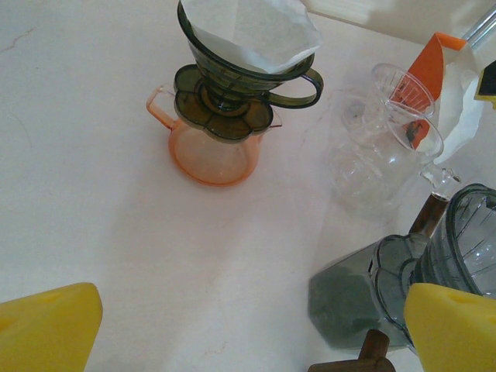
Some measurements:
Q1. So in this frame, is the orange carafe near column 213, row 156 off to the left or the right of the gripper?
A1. left

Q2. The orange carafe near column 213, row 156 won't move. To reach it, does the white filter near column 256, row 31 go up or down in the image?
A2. down

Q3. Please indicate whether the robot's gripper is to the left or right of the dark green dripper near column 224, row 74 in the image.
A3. right

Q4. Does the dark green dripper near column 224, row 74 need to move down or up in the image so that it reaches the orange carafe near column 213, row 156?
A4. down

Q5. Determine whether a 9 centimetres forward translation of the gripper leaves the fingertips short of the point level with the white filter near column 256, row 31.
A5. Yep.

